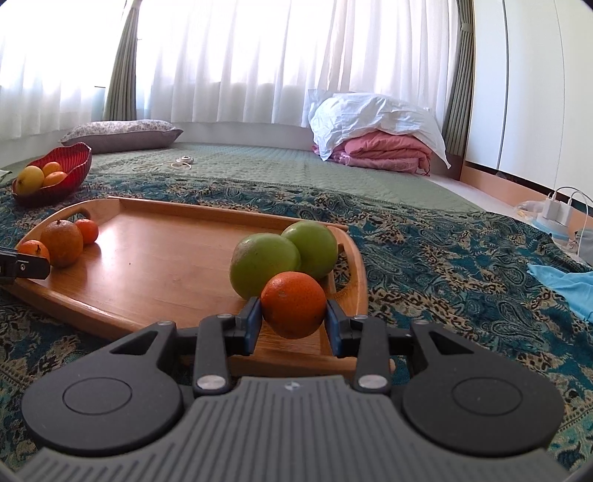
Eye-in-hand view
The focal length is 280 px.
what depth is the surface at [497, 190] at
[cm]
110.7
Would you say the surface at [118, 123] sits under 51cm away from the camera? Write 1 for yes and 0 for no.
0
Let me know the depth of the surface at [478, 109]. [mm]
1246
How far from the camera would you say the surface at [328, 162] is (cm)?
133.5
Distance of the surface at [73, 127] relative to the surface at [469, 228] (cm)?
187.3
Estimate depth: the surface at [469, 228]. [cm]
53.3
